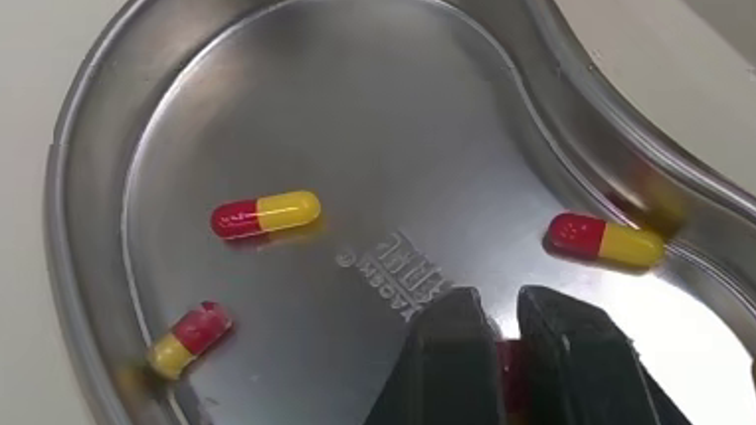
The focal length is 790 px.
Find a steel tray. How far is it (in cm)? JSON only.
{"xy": [357, 52], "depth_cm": 18.3}
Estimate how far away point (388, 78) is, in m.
0.180
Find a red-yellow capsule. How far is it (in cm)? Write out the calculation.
Position in the image: (285, 210)
Endpoints: (212, 225), (318, 204)
Apparent size = √((318 - 212)² + (225 - 204)²) = 108 px
Real size ≈ 2.3 cm
Depth = focal length · real size / apparent size = 790 · 2.3 / 108 = 16.8 cm
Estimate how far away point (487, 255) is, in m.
0.163
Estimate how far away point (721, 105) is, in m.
0.175
